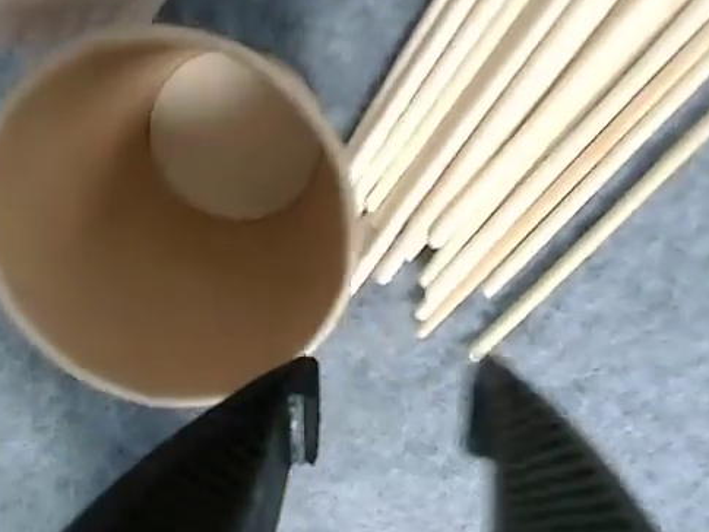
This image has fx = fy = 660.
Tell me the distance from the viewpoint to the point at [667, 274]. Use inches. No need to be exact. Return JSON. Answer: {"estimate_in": 9}
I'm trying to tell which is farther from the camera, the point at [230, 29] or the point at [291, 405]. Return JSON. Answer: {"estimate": "point at [230, 29]"}
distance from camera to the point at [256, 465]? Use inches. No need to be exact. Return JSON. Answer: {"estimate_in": 4}
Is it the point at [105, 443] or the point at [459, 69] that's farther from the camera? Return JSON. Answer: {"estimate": "point at [105, 443]"}
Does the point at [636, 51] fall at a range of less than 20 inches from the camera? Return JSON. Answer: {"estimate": true}
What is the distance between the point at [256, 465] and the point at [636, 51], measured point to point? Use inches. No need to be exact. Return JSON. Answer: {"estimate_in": 7}
